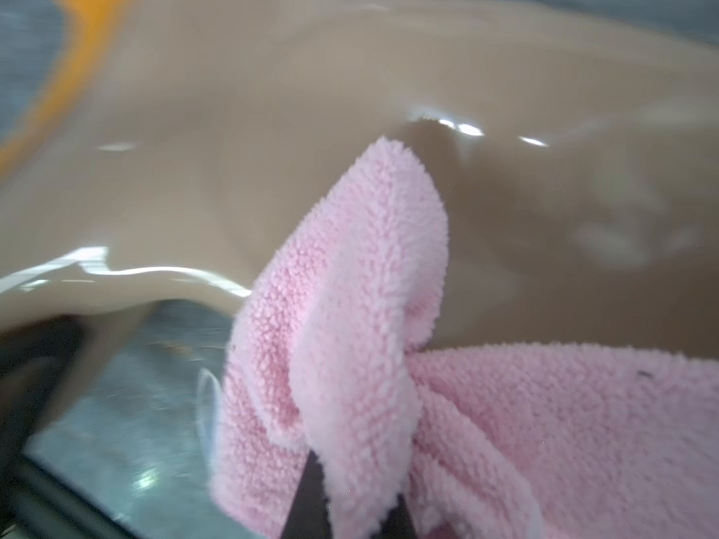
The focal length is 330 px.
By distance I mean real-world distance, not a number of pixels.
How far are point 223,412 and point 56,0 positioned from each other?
28.6cm

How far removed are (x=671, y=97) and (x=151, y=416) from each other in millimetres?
288

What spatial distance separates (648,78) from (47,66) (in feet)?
1.097

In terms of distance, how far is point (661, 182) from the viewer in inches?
4.66

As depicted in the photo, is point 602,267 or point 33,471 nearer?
point 602,267

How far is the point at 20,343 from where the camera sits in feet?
0.366

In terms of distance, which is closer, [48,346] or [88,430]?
[48,346]

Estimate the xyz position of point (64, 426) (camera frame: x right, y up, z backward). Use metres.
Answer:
(-0.210, -0.104, -0.227)

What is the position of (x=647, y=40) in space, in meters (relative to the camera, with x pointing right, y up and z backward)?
(0.101, 0.075, -0.118)

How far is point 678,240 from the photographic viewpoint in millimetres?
118

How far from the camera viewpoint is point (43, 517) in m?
0.237

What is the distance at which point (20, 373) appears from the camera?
0.397 ft

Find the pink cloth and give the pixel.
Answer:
(601, 418)

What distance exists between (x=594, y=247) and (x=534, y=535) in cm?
9.7

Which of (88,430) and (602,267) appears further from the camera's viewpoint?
(88,430)

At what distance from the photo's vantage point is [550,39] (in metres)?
0.125

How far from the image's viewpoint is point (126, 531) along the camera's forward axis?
0.213 m

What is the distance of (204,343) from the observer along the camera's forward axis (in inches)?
7.23
